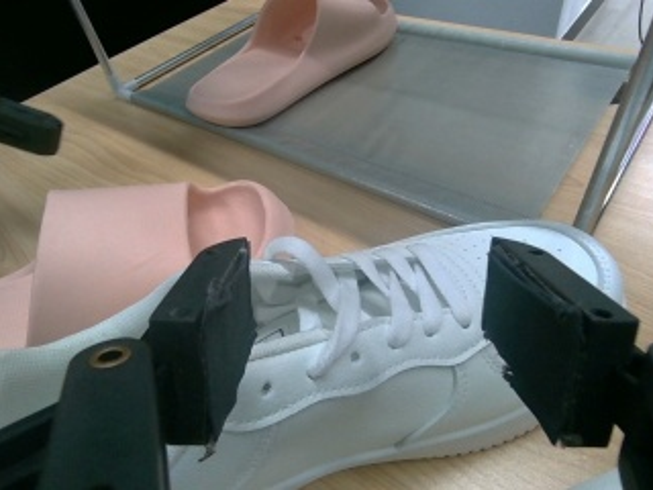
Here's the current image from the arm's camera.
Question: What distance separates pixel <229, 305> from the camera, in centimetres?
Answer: 8.2 centimeters

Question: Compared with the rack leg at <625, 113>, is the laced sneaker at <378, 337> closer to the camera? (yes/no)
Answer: yes

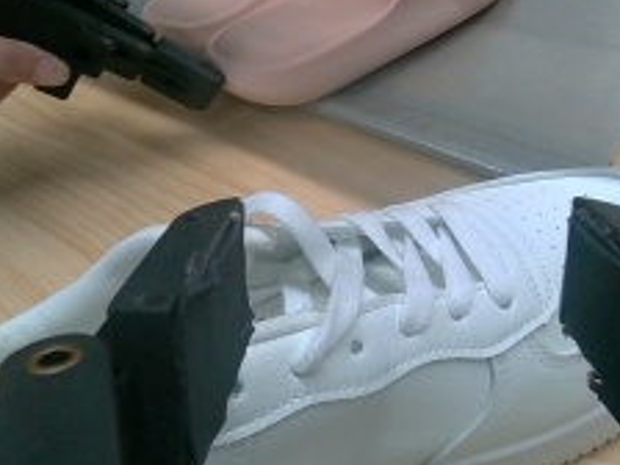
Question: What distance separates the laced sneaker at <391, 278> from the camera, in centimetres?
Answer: 17.4 centimeters

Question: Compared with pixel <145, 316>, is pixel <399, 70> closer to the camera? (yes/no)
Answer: no

